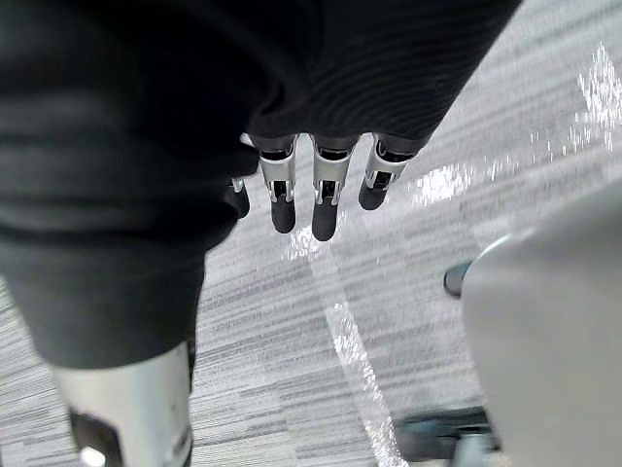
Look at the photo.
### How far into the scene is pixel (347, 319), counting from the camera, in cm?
It's 57.0 cm away.

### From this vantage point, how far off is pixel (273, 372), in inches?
I'd estimate 24.7 in.

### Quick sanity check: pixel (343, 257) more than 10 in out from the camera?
yep

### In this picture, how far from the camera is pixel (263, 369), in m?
0.637 m from the camera.

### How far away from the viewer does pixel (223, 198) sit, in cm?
The camera is 6.4 cm from pixel (223, 198).

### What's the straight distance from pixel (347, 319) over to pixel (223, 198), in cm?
About 53.9 cm apart.

